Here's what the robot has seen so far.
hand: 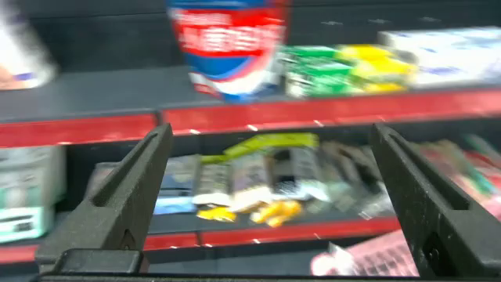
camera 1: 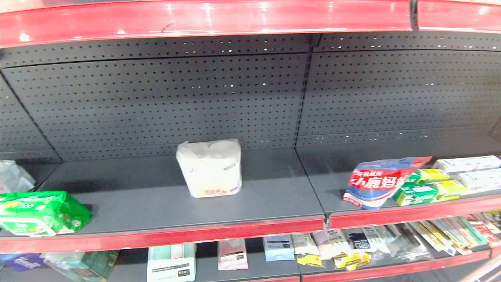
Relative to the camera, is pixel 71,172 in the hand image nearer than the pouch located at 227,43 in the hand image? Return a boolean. False
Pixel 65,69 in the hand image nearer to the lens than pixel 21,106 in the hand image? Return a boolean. False
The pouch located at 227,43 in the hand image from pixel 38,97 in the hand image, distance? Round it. Straight line: 35cm.
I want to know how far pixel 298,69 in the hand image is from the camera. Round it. That's 37cm.
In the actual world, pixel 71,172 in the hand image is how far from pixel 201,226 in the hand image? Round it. I get 47cm.
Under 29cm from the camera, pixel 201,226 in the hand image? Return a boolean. False
